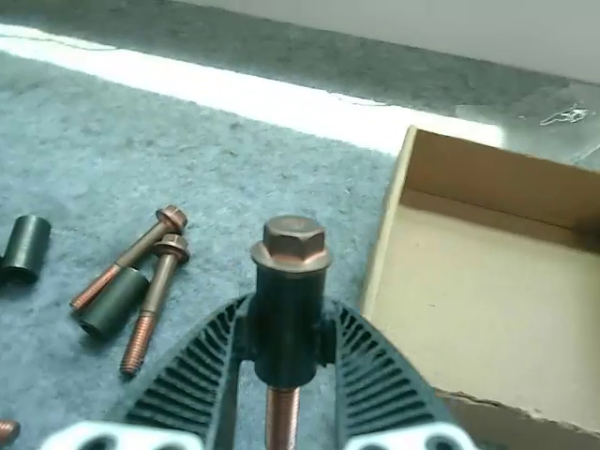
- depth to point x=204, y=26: 41 centimetres
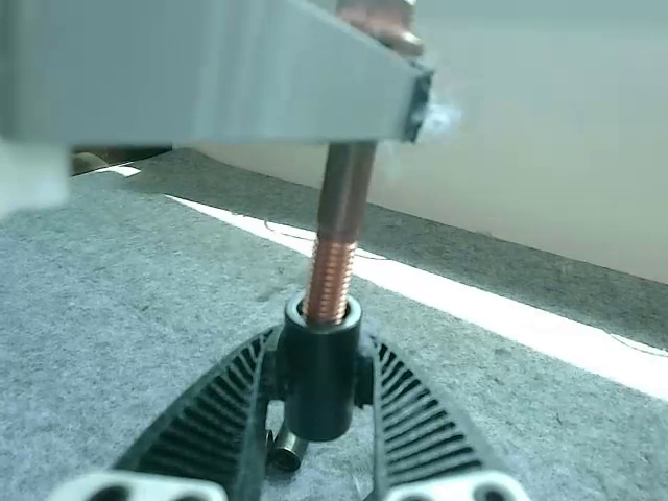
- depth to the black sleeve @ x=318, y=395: 12 centimetres
